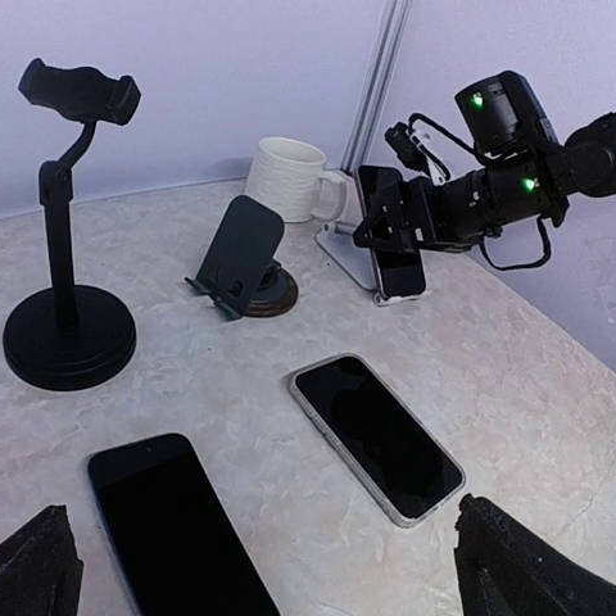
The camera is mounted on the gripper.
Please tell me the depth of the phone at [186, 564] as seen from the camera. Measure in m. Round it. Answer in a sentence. Its depth is about 0.23 m.
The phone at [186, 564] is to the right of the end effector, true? No
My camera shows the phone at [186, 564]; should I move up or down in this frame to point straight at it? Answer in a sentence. Head down to aim at the phone at [186, 564].
